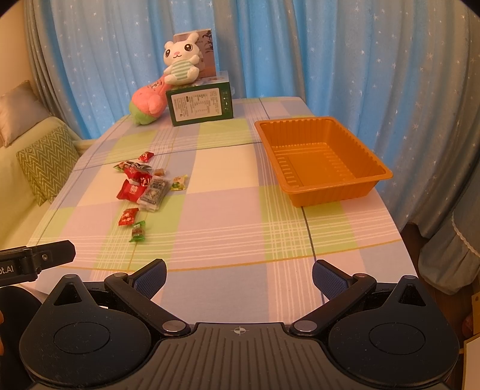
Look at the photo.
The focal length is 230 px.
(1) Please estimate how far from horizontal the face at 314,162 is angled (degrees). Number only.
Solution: 0
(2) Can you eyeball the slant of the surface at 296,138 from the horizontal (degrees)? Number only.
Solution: 73
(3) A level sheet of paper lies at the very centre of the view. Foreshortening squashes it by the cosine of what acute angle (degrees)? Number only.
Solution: 49
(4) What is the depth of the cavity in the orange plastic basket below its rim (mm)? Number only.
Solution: 64
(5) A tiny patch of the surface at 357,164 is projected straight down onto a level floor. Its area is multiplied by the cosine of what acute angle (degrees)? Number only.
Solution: 75
